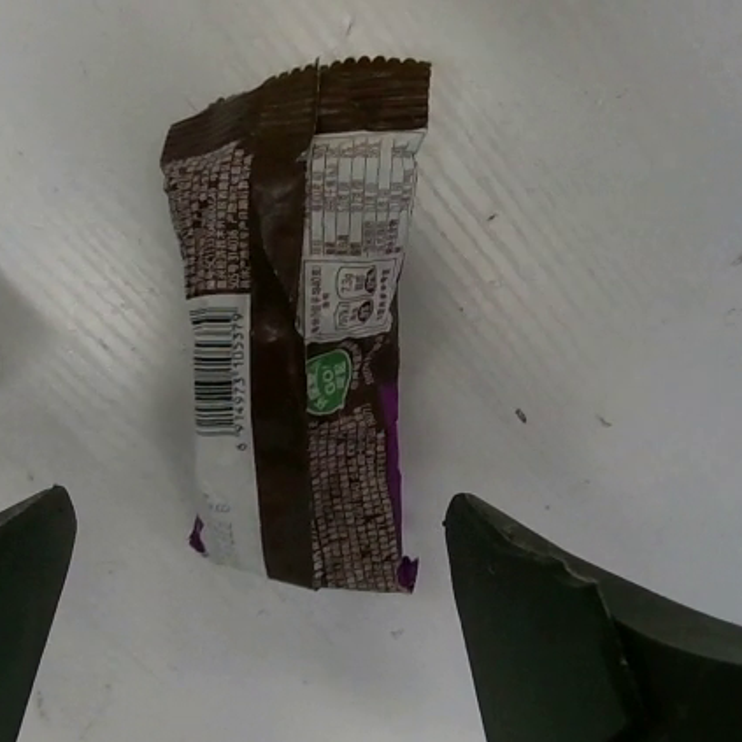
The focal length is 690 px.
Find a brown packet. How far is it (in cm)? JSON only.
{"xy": [288, 176], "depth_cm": 13.5}
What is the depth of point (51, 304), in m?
0.176
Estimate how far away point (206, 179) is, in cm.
14.3
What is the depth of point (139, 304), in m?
0.175
